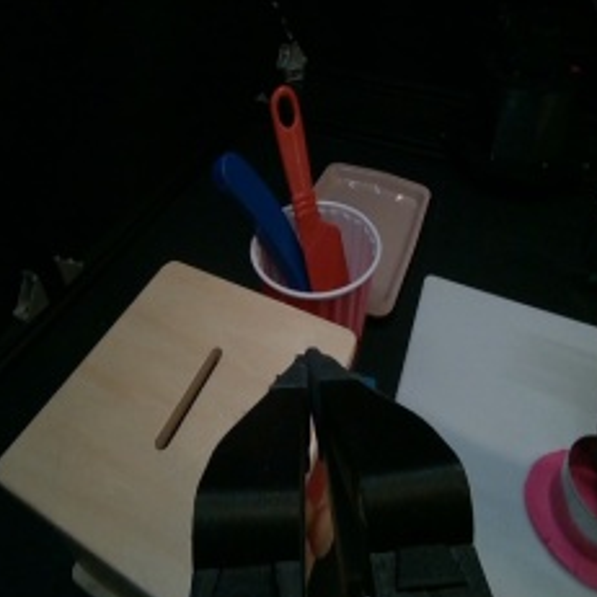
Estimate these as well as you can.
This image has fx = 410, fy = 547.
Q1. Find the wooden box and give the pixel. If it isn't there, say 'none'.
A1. [153, 414]

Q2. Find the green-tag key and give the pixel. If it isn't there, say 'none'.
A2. none

